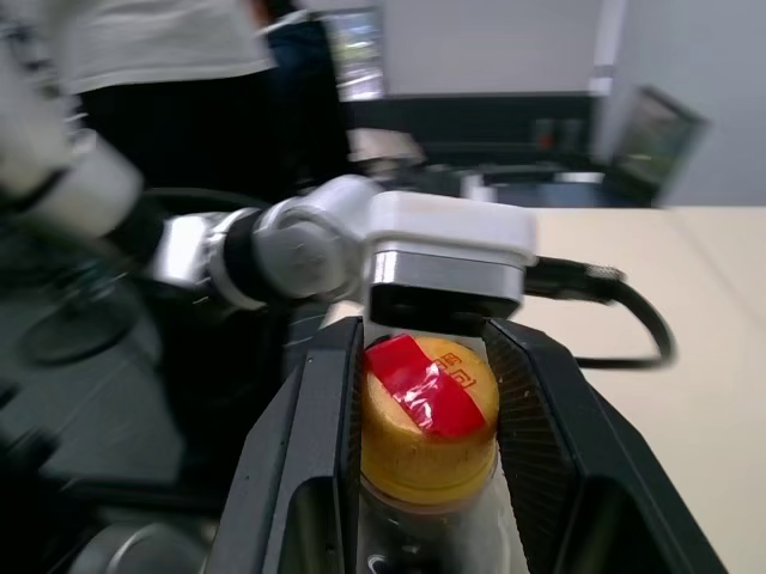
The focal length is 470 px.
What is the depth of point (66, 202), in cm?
26.6
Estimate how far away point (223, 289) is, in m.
0.29
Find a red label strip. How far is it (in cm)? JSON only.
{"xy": [432, 397], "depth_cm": 8.7}
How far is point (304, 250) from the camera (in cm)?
24.4
